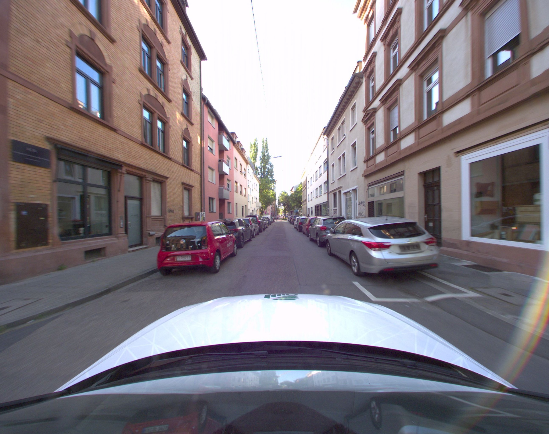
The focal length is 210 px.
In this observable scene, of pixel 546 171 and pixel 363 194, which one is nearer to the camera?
pixel 546 171

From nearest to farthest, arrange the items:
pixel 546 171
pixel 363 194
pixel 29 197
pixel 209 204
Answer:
pixel 546 171
pixel 29 197
pixel 363 194
pixel 209 204

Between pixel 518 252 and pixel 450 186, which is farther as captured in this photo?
pixel 450 186

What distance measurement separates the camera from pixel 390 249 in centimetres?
461

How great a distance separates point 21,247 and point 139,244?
458 centimetres

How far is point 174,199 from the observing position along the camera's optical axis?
12.3 m

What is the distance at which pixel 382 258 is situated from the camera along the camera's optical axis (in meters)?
4.61

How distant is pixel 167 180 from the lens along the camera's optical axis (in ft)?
37.6

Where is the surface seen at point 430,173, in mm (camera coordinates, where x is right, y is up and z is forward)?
(6047, 1679, 8191)

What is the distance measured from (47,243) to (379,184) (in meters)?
13.7

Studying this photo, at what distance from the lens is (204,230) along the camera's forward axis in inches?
224

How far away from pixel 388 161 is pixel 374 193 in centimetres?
257

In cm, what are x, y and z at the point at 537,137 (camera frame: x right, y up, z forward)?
(564, 168, 447)

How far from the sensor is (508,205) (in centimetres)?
633

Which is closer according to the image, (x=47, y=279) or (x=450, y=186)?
(x=47, y=279)

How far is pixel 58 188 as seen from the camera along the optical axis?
230 inches

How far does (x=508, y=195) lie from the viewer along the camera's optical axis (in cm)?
634

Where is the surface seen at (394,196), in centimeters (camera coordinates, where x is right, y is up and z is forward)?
(573, 92, 1014)

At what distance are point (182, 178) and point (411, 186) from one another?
41.9ft

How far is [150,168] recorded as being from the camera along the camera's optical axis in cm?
996

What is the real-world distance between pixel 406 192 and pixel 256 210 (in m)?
43.9

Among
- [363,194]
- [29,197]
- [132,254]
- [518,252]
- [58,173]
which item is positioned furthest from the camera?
[363,194]

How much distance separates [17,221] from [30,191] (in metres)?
0.78
